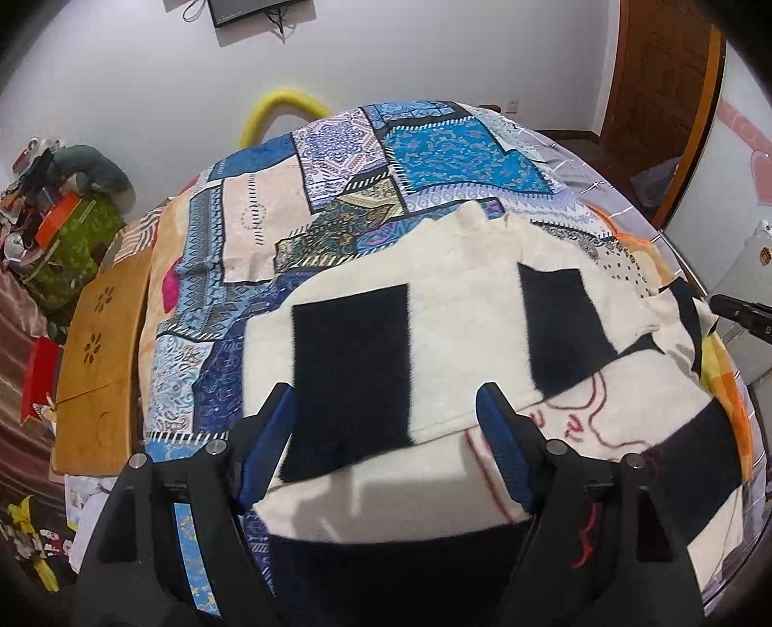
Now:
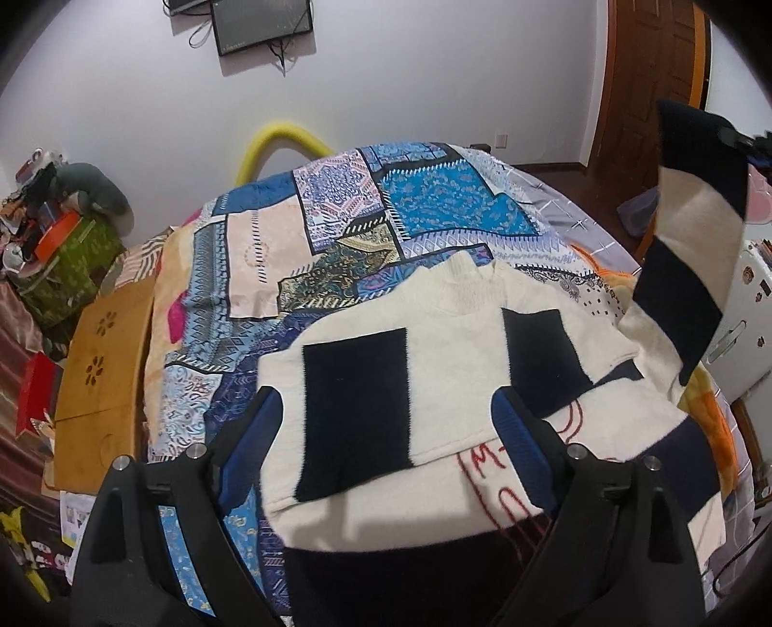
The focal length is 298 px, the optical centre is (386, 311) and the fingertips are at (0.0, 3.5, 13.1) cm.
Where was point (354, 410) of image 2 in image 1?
[348, 377]
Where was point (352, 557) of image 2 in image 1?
[342, 549]
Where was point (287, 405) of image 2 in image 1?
[275, 372]
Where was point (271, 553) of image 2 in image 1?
[257, 539]
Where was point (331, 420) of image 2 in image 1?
[322, 389]
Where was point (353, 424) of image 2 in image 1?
[347, 394]
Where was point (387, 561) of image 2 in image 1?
[382, 555]
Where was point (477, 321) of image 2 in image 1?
[490, 276]
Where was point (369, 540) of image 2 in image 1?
[362, 530]
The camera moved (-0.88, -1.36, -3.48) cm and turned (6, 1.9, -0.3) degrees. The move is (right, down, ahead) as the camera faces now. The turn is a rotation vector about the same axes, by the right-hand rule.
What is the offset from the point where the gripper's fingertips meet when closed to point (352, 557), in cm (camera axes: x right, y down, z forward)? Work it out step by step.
In image 1: (342, 549)
Lens distortion: too large to triangulate
Depth ≈ 16.1 cm
Right of the camera ≈ -2.5 cm
Down from the camera ≈ 18.0 cm
Offset = (right, down, depth) − fingertips = (-2.5, 18.0, 16.1) − (0.0, 3.5, 13.1) = (-2.5, 14.5, 3.0) cm
Between the fingers? no
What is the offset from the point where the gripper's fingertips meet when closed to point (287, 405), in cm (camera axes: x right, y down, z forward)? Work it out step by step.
In image 1: (275, 372)
Lens distortion: small
With the camera's turn undone = (275, 372) rotated by (-6, -1.9, 0.3) degrees = (260, 406)
Disparity in x = 260 − 287 = -27 px
Pixels from centre = 260 − 386 = -126 px
Depth = (focal length × move right − pixels from centre × move ahead) ÷ disparity = (298 × (-0.88) − (-126) × (-3.48)) ÷ (-27) = (-262.24 − 438.48) ÷ (-27) = -700.72 ÷ (-27) = 26.0 cm
Right of the camera ≈ -9.3 cm
Down from the camera ≈ 8.8 cm
Offset = (right, down, depth) − fingertips = (-9.3, 8.8, 26.0) − (0.0, 3.5, 13.1) = (-9.3, 5.3, 12.9) cm
Between the fingers? no
